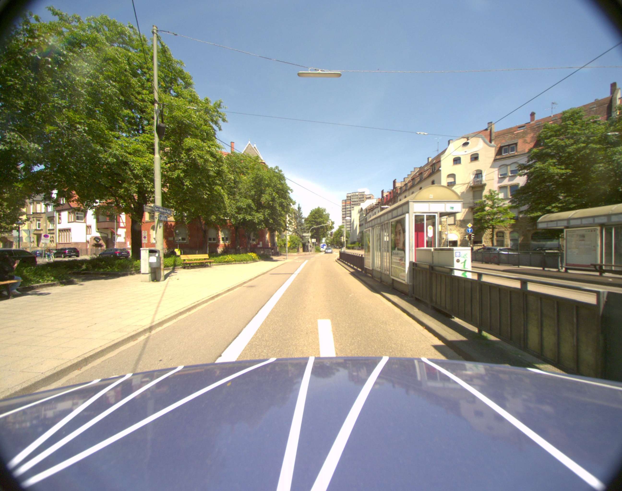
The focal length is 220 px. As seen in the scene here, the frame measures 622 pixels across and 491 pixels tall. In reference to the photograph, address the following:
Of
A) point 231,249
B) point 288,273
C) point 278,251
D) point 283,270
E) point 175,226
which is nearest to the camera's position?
point 288,273

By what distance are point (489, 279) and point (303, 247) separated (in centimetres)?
4964

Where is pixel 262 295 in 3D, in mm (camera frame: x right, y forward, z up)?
(-1712, 7539, -1627)

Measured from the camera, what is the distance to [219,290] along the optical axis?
790 cm

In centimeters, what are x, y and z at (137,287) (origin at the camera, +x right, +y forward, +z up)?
(-655, 816, -148)

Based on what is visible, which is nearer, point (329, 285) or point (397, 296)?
point (397, 296)

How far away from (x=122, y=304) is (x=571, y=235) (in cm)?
1811

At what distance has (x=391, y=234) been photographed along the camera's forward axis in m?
6.91

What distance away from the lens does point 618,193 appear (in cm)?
1487

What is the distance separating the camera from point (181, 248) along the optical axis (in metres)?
31.9

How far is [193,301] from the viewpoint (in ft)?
21.2

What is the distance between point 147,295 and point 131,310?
166 cm

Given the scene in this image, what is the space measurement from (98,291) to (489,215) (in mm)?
40992

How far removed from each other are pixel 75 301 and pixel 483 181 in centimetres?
4686

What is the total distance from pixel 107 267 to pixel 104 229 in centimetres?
4290

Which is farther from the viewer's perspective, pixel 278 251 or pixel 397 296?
pixel 278 251

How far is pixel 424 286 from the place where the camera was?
496 centimetres

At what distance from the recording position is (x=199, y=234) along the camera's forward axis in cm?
3381

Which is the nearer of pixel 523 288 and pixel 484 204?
pixel 523 288

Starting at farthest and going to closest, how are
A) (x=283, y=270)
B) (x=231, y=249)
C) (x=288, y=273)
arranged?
1. (x=231, y=249)
2. (x=283, y=270)
3. (x=288, y=273)

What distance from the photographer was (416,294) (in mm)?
5615

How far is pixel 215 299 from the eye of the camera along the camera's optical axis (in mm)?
6781

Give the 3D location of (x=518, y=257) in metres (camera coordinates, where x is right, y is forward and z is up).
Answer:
(12.47, 13.19, -0.56)
